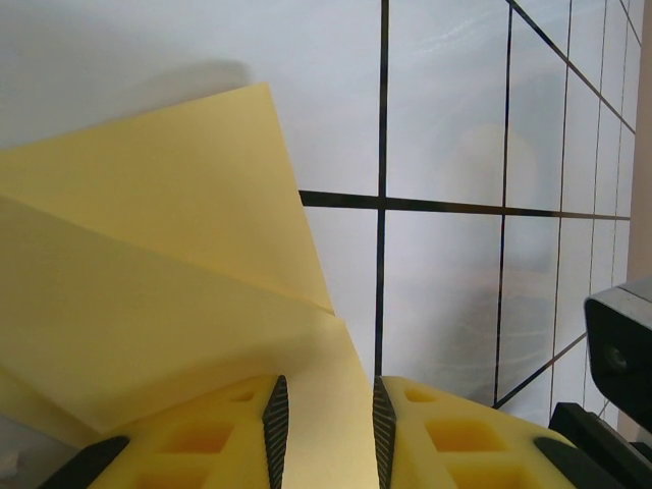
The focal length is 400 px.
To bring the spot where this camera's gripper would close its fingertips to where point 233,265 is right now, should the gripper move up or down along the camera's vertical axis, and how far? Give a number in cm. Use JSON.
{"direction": "up", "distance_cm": 3.0}

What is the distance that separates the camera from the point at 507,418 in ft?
0.229

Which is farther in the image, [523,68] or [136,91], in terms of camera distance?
[523,68]

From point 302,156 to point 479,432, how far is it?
72 mm

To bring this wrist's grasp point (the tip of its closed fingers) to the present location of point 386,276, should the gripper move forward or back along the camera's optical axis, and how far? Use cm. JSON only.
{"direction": "forward", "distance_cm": 3.7}

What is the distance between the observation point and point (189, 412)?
7.2 cm

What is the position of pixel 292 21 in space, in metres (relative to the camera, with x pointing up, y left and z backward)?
(0.055, 0.008, -0.098)

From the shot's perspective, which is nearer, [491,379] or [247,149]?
[247,149]

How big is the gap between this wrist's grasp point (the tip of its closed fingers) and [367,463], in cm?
5.0

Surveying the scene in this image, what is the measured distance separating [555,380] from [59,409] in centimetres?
30.6

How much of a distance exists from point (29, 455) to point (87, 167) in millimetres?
48

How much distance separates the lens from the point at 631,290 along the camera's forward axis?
0.127m

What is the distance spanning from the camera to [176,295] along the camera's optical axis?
80mm

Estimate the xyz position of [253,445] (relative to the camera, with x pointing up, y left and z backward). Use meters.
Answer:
(-0.031, 0.011, -0.062)

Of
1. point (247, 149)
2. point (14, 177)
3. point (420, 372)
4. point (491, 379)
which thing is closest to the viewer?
point (14, 177)

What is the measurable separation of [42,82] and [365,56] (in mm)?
84

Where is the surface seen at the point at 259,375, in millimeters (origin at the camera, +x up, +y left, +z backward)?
(-31, 15, -96)

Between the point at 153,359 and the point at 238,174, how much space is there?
0.042 m

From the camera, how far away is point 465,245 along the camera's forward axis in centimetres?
17.0

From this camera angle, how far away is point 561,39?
0.251 meters

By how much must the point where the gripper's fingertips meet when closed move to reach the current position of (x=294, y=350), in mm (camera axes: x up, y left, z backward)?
(7, 9, -10)

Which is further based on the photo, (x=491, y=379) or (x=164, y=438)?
(x=491, y=379)

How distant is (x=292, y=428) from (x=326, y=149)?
74mm

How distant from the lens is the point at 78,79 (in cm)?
6.6

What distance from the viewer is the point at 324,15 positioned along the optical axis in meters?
0.105

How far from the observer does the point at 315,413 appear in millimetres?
110

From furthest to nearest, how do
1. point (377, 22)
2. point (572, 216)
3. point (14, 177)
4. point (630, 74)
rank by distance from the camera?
point (630, 74), point (572, 216), point (377, 22), point (14, 177)
